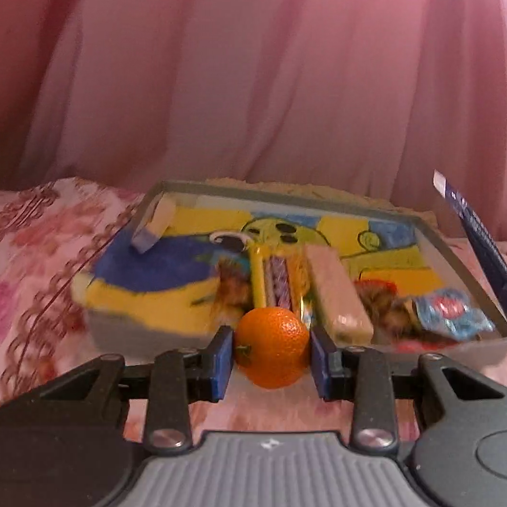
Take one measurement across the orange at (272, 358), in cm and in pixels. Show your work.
Physical size ≈ 3.3 cm
Edges: (272, 307), (272, 388)
Apparent size = 388 - 307 = 81 px
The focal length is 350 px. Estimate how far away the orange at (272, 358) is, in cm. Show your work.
Distance from the camera = focal length × physical size / apparent size = 350 × 3.3 / 81 = 14.3 cm
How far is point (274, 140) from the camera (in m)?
0.538
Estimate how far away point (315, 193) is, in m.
0.567
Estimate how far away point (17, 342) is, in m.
0.201
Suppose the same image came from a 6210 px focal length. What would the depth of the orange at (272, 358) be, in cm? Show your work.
Distance from the camera = focal length × physical size / apparent size = 6210 × 3.3 / 81 = 253.0 cm
